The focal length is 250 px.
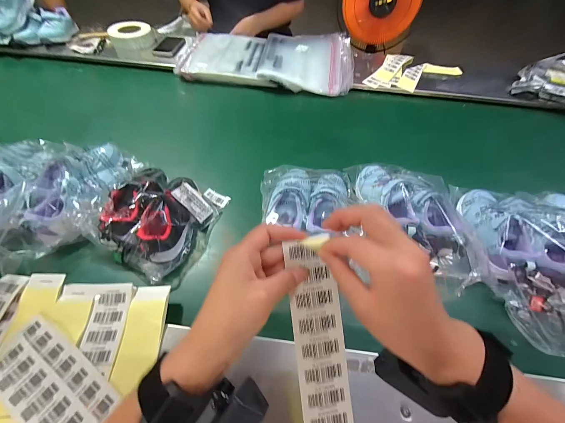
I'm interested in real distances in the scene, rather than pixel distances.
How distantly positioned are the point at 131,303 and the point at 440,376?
0.39m

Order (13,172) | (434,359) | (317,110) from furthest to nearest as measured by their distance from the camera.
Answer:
(317,110) > (13,172) > (434,359)

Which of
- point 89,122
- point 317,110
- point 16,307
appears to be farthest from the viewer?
point 317,110

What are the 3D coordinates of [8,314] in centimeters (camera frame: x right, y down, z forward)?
(-39.5, 14.8, 36.3)

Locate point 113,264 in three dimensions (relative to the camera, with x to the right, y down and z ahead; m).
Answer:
(-0.305, 0.097, 0.456)

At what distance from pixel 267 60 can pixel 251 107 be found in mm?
158

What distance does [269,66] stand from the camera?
2.535ft

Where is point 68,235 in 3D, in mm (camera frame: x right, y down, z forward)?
(-382, 42, 450)

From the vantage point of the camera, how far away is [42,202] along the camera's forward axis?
17.23 inches

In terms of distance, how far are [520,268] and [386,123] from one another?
19.97 inches

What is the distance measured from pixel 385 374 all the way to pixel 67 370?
387 millimetres

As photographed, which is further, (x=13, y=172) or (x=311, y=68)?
(x=311, y=68)

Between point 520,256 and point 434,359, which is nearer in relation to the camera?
point 434,359

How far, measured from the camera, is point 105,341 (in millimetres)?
348

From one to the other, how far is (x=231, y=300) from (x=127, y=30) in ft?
3.52

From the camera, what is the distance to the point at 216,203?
0.53 meters

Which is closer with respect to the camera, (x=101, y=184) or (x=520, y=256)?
(x=520, y=256)

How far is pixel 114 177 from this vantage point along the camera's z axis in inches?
19.64

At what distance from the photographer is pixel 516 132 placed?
76.4 cm

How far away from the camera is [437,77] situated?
2.775ft

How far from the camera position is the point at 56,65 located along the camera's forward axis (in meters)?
0.80

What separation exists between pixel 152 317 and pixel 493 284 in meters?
0.56

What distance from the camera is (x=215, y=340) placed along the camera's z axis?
0.20 m
